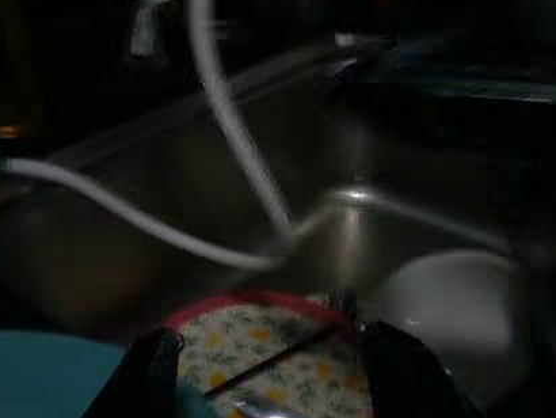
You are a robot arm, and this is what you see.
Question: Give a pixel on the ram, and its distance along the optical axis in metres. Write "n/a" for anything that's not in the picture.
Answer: n/a

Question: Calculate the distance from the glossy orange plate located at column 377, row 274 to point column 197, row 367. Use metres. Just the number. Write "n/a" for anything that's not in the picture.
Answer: n/a

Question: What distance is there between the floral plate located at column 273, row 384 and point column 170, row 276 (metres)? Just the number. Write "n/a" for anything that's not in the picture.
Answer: 0.142

